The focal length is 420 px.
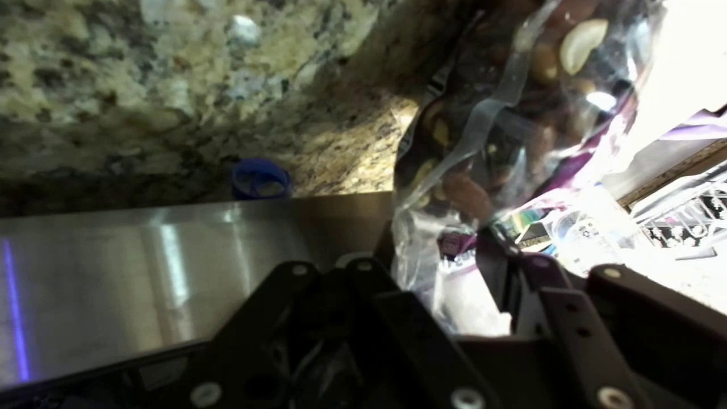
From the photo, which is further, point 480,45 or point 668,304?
point 480,45

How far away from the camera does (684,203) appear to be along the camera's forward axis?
0.924 metres

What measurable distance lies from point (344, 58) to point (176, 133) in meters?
0.065

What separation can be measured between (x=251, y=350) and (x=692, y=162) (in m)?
1.053

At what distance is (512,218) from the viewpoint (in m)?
0.158

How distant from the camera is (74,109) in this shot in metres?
0.122

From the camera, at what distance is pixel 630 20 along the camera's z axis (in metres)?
0.125

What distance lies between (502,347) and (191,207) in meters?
0.105

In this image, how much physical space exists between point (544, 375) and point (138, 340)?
99 mm

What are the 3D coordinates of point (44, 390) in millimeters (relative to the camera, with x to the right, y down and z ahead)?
(-73, 42, 95)

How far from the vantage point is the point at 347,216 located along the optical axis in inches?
6.98

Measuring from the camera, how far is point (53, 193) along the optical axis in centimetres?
14.7

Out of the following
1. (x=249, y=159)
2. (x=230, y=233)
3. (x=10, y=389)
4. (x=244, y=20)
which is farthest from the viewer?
(x=249, y=159)

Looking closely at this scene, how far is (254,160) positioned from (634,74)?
0.143 metres

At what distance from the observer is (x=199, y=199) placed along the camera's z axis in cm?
18.9

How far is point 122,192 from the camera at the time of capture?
162 millimetres

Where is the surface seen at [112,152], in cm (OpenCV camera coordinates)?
(-8.7, -1.8, 14.2)

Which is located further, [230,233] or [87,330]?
[230,233]

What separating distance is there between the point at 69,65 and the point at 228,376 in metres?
0.091

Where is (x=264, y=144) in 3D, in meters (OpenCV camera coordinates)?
(-0.043, -0.026, 0.174)

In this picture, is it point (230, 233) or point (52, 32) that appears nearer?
point (52, 32)

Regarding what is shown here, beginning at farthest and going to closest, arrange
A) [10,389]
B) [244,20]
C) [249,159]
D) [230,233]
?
1. [249,159]
2. [230,233]
3. [244,20]
4. [10,389]

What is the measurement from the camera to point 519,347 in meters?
0.094
